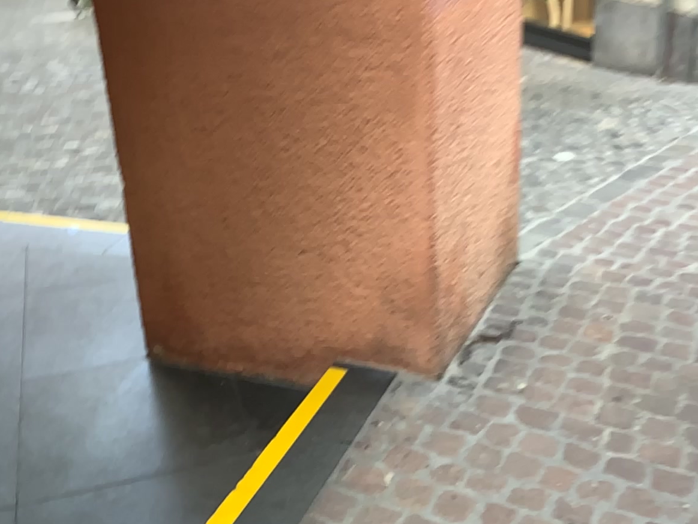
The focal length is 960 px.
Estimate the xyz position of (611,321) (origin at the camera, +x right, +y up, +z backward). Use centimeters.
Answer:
(85, -19, -311)

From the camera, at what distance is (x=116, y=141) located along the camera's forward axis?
2.81 m

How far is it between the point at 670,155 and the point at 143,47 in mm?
3082

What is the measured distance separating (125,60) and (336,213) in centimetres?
72

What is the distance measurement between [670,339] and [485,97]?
0.95 m

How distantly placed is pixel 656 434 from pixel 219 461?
1.15m

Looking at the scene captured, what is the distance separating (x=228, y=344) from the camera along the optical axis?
2.92 metres

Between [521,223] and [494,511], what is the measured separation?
1.83 m

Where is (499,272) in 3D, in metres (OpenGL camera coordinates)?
(0.52, -0.04, -3.35)

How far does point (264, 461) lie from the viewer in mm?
2409

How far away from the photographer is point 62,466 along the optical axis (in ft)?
8.76

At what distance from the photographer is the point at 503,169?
3.30 metres

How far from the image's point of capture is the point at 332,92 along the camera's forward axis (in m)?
2.43

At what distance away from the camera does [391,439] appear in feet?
8.18

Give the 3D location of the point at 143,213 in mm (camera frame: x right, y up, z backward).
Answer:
(-600, 141, -2830)

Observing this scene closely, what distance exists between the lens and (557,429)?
2.53 meters

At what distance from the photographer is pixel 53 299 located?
359 cm
